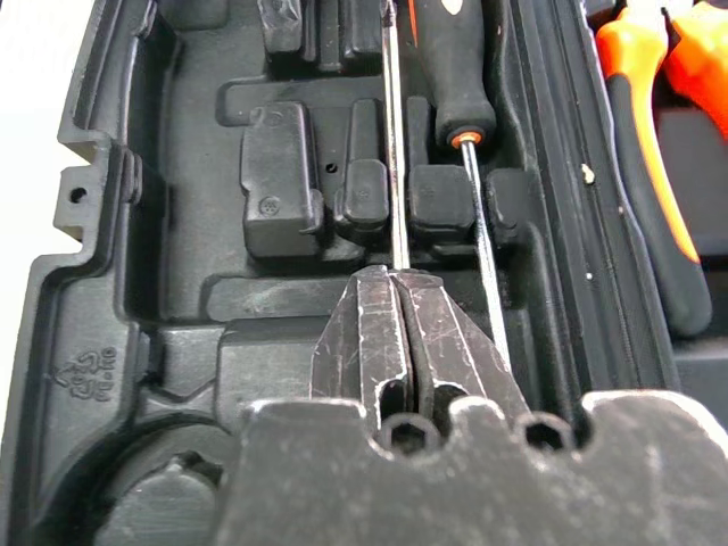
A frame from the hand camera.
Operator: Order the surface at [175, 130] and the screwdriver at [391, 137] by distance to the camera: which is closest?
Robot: The screwdriver at [391, 137].
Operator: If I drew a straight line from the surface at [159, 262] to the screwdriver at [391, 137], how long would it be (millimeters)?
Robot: 80mm.
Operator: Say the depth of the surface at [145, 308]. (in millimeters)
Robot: 125mm.
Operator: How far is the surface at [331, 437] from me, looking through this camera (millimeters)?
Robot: 48mm.
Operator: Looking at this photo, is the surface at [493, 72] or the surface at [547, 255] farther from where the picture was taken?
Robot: The surface at [493, 72].
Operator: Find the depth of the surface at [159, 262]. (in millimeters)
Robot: 137mm.
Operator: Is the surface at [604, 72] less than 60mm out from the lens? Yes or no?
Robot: No.
